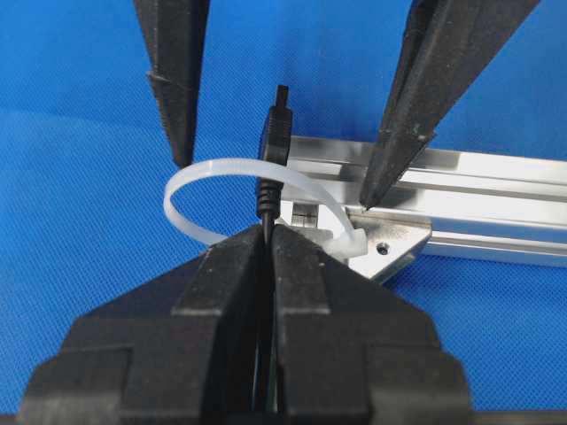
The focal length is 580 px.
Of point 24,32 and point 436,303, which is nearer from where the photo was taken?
point 436,303

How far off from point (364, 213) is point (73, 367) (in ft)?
0.443

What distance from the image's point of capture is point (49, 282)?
21.1 centimetres

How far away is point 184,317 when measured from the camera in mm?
85

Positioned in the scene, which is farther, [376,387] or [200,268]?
[200,268]

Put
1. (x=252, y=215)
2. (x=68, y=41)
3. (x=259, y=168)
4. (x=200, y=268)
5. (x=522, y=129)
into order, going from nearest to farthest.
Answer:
(x=200, y=268), (x=259, y=168), (x=252, y=215), (x=522, y=129), (x=68, y=41)

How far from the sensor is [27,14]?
284 millimetres

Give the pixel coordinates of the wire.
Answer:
[264, 206]

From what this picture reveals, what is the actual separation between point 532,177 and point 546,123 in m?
0.065

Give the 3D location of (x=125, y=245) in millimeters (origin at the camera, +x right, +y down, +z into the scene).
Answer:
(-59, 10, 219)

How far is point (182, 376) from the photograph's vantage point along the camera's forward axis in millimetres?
72

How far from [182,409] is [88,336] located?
0.068 feet

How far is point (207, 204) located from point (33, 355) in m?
0.083

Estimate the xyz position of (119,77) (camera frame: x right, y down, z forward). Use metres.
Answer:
(-0.073, -0.065, 0.263)

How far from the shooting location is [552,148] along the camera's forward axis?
0.246 metres

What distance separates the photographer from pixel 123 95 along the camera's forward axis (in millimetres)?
258

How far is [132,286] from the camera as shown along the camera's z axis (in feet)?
0.692

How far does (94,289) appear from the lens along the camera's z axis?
210 mm
